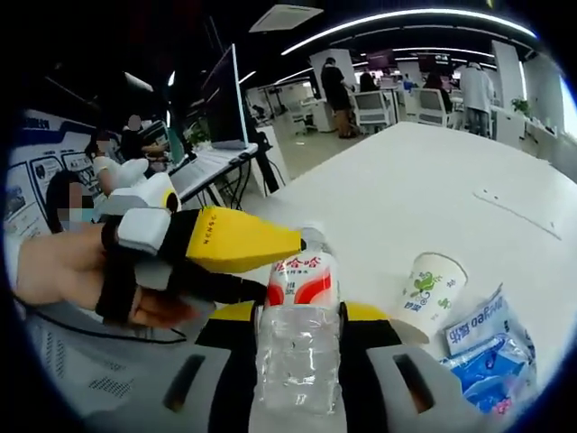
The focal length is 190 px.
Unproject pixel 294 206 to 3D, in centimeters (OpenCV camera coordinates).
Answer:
(-0.7, -2.9, 42.9)

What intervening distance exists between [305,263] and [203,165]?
42.7cm

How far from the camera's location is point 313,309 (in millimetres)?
92

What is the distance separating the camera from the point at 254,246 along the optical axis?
67 mm

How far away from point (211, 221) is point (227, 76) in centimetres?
41.5

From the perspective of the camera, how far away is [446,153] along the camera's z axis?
0.442 meters

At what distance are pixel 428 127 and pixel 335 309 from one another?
0.993 m

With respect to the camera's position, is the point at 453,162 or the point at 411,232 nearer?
the point at 411,232

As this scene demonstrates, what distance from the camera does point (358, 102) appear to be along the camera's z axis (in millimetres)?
2218

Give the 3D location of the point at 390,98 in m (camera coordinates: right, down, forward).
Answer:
(1.659, -2.136, 2.572)

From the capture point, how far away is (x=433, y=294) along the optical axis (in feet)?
0.435

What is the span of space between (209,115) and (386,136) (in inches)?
26.74

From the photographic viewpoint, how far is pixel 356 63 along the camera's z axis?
13.180ft

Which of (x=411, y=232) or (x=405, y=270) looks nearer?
(x=405, y=270)

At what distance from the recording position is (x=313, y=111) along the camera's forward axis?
382.5 centimetres

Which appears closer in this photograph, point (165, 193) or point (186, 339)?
point (165, 193)

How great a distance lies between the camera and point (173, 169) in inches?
40.06

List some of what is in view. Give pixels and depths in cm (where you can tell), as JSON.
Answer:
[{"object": "clear water bottle", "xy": [298, 338]}, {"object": "white tabletop", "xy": [424, 179], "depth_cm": 36.9}]
